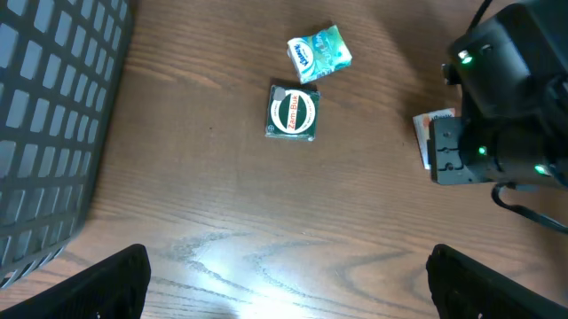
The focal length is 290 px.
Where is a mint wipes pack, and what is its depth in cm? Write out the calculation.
Position in the image: (318, 52)
Edge pixels: (293, 63), (344, 42)
Size in the image = √((344 - 293)² + (63 - 42)²) = 55 px
Real size ≈ 7.0 cm
Depth = focal length · real size / size in the image = 290 · 7.0 / 55 = 36.9 cm
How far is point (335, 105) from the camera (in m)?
0.391
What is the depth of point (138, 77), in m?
0.369
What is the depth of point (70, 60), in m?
0.247
